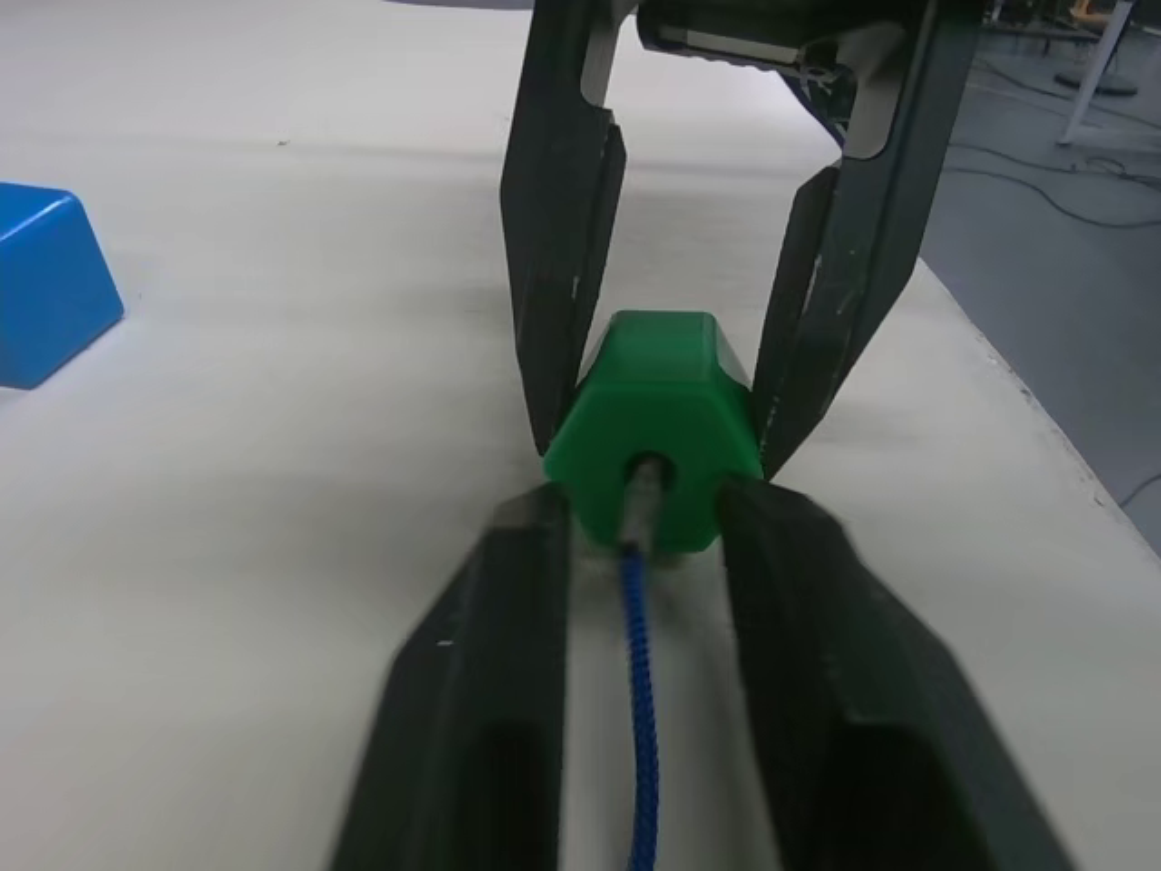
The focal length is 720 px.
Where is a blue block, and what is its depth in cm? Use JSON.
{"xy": [58, 294], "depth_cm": 13.9}
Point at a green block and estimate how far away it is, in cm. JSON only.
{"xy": [663, 391], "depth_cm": 9.6}
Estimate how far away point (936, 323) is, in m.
0.18
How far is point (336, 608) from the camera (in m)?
0.10
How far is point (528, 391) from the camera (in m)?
0.11
